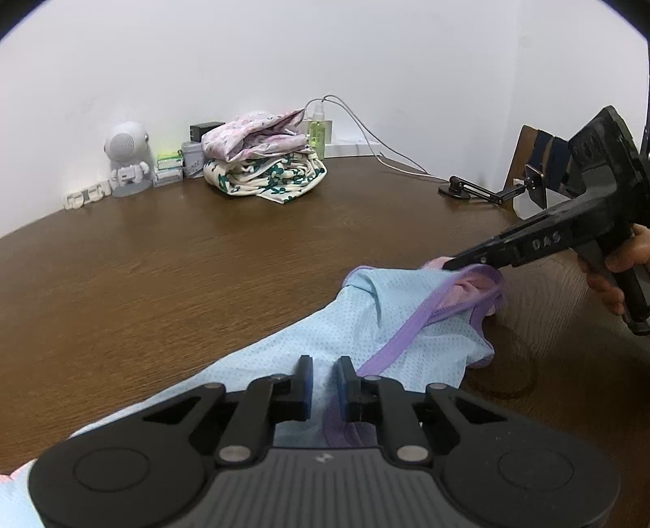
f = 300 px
> Camera distance of the spot at 153,297? Give it in mm.
227mm
> Okay, how far behind the brown wooden table at 183,260 does the spot at 395,78 sit? Give it in mm.
359mm
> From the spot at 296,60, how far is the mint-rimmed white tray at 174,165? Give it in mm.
I'd need a view that shows the mint-rimmed white tray, and this one doesn't.
> What is the distance between the camera and the green bottle? Give it in mm.
545mm
